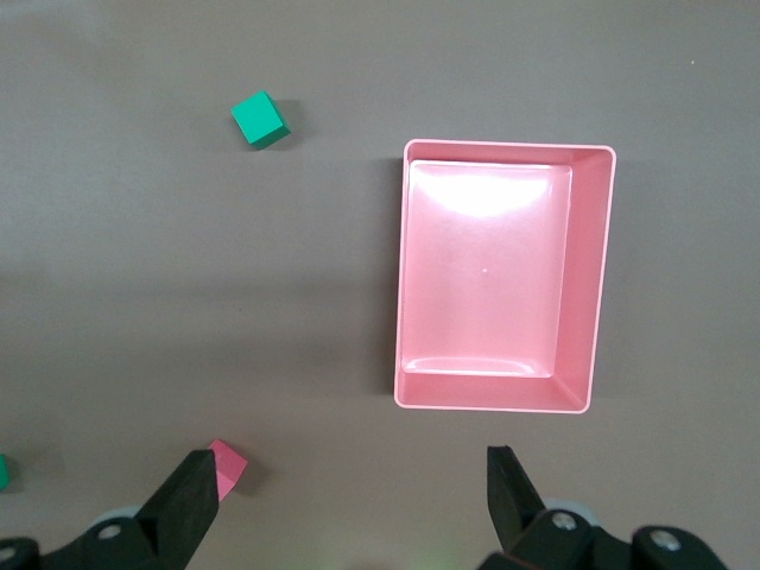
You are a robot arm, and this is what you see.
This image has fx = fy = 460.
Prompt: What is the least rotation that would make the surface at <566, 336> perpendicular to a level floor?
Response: Around 5 deg.

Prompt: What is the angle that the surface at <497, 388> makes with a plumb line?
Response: Around 6 deg.

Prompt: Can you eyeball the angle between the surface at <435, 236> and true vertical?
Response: Around 89 deg.

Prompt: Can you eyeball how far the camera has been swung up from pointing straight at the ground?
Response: Around 9 deg.

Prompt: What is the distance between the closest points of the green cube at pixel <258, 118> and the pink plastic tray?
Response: Around 15.2 cm.

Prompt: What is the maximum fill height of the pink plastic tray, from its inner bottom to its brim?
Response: Around 9.3 cm.

